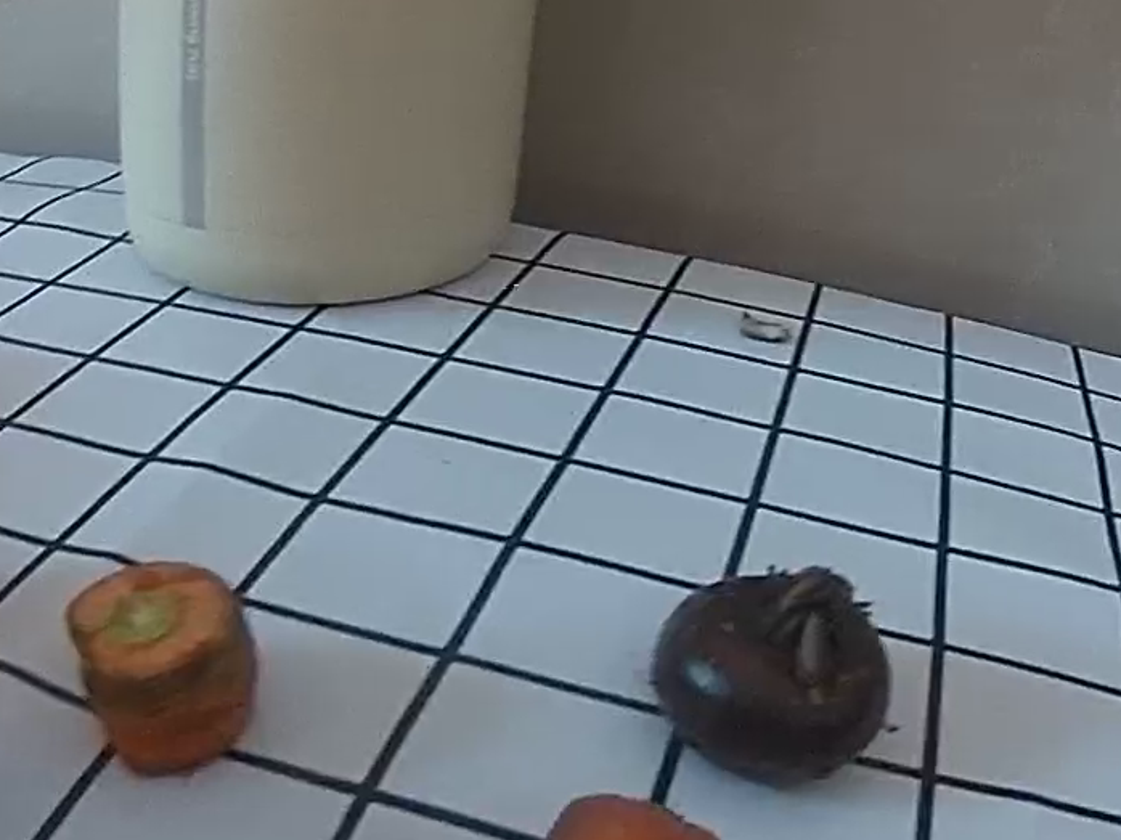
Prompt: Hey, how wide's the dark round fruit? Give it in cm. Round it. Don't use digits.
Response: four centimetres

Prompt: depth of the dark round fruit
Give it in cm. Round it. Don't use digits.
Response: twenty centimetres

